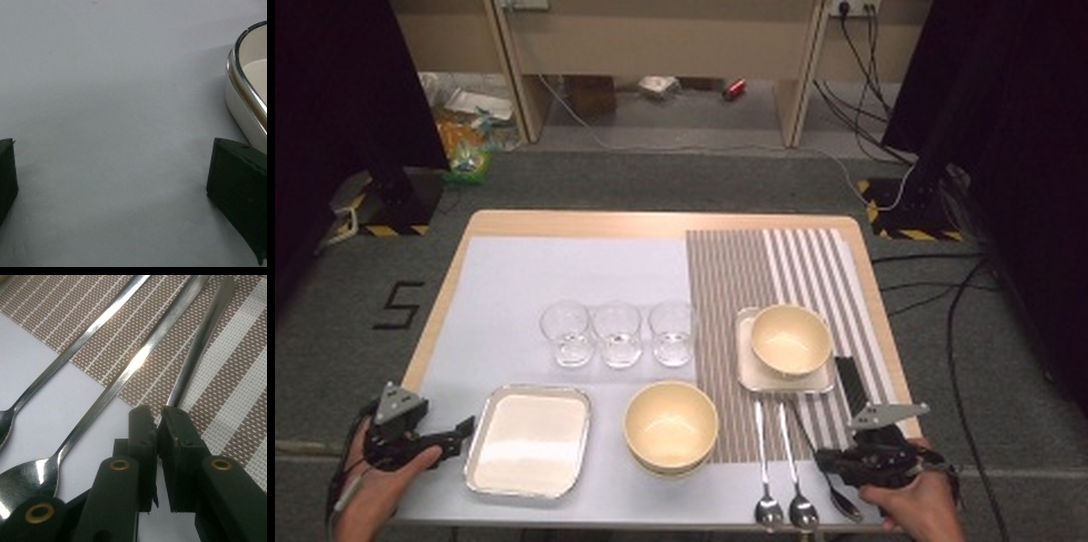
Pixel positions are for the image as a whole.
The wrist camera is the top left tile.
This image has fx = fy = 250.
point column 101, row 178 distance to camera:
10.5 cm
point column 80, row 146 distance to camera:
11.1 cm
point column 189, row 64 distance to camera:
14.5 cm
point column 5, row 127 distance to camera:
11.0 cm
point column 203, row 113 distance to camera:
12.9 cm
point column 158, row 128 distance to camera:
12.1 cm
